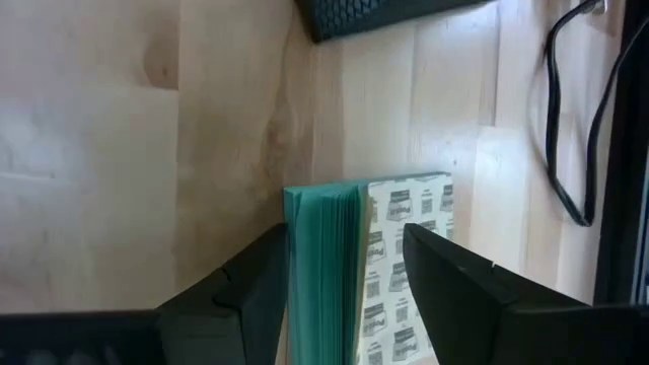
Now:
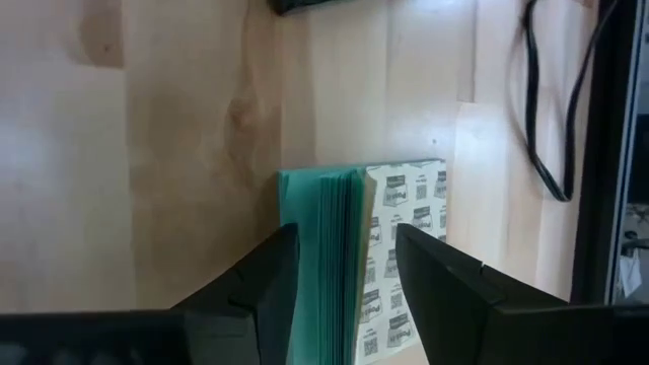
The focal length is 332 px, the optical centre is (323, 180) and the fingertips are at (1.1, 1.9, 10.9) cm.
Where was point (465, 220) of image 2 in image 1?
[482, 237]
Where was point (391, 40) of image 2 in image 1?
[417, 66]
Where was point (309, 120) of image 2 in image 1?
[338, 139]
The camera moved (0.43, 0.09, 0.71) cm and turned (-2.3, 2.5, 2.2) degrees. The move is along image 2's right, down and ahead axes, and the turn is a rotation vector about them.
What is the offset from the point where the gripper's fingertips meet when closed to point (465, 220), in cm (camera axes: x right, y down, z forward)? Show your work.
Match in image 1: (482, 237)
Lens distortion: small
Corrected for the turn = (482, 237) rotated by (2.3, -2.5, -2.2) degrees = (465, 217)
Disparity in y = 217 − 220 = -3 px, too small to triangulate
Depth ≈ 16.4 cm
Right of the camera = (x − centre x) × depth ÷ focal length = (465 − 323) × 16.4 ÷ 332 = 7.0 cm
Down from the camera = (y − centre y) × depth ÷ focal length = (220 − 180) × 16.4 ÷ 332 = 2.0 cm
From the fingertips = (right, down, depth) − fingertips = (7.0, 2.0, 16.4) − (1.1, 1.9, 10.9) = (5.9, 0.1, 5.5) cm
Between the fingers? no
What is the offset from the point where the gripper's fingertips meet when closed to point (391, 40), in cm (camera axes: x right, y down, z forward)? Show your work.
Match in image 1: (417, 66)
Lens distortion: small
Corrected for the turn = (417, 66) rotated by (2.3, -2.5, -2.2) degrees = (398, 49)
Disparity in y = 49 − 40 = 9 px, too small to triangulate
Depth ≈ 12.9 cm
Right of the camera = (x − centre x) × depth ÷ focal length = (391 − 323) × 12.9 ÷ 332 = 2.6 cm
Down from the camera = (y − centre y) × depth ÷ focal length = (40 − 180) × 12.9 ÷ 332 = -5.4 cm
From the fingertips = (right, down, depth) − fingertips = (2.6, -5.4, 12.9) − (1.1, 1.9, 10.9) = (1.5, -7.3, 2.0) cm
Between the fingers? no
